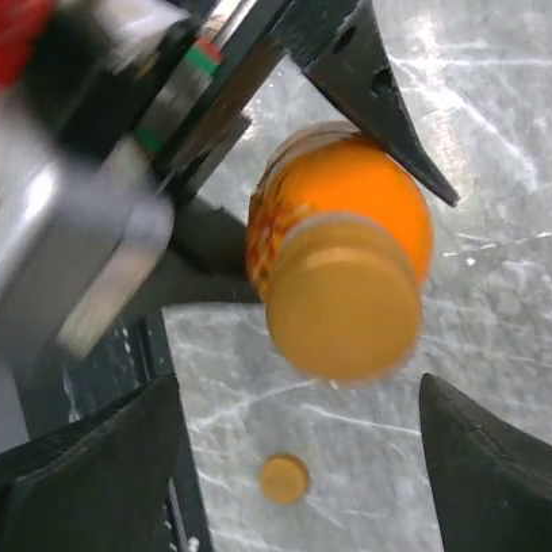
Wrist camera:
| depth to the cap located at (x=344, y=296) | 5 inches |
